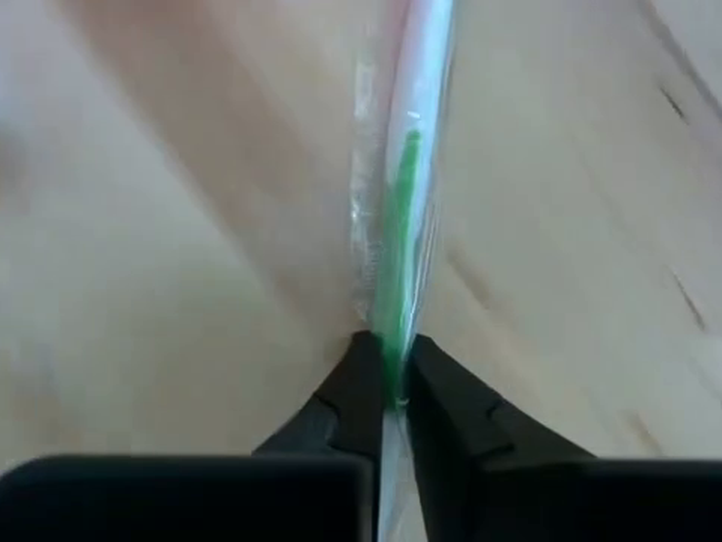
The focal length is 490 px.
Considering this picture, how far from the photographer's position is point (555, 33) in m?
0.105

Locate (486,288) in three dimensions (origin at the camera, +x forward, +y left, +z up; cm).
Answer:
(10.1, -2.6, -0.4)

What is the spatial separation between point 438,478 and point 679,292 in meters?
0.074

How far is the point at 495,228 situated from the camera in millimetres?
101

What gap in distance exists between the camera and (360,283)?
96 millimetres

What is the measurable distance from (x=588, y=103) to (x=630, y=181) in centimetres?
2.0

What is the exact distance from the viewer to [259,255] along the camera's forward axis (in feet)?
0.298

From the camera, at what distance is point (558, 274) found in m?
0.104

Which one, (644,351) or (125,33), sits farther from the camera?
(644,351)

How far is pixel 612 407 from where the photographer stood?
0.107 metres

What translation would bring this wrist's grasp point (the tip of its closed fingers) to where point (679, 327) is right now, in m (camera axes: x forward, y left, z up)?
(0.002, -0.064, 0.006)

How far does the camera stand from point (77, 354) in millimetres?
83

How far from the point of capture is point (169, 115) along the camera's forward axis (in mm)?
88

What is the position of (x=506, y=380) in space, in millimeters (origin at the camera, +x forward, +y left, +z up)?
(101, -30, -22)

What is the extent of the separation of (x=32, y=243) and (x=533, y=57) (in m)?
0.104

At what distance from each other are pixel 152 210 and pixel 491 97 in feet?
0.231

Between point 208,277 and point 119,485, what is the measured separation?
0.185ft

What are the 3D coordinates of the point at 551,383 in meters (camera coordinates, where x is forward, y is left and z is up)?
(0.104, -0.040, -0.024)

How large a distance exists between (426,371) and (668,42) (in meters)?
0.093

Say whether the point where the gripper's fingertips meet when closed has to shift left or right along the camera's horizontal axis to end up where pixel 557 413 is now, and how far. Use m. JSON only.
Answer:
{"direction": "right", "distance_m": 0.034}

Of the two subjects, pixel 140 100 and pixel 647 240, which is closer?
pixel 140 100

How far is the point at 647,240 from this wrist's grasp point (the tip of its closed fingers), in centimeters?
6.2

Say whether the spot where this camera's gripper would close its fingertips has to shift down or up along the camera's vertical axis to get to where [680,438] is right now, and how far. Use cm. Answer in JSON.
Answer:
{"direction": "down", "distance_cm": 1.9}

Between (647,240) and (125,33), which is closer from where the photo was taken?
(125,33)

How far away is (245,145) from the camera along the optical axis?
9.1 centimetres
